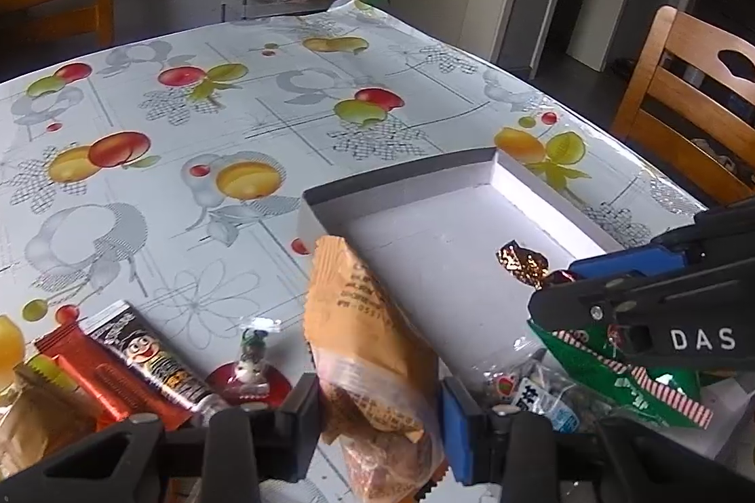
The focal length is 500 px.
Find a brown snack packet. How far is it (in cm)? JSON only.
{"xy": [374, 366], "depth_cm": 13.6}
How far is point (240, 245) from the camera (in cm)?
35.2
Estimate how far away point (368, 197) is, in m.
0.38
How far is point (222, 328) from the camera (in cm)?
30.0
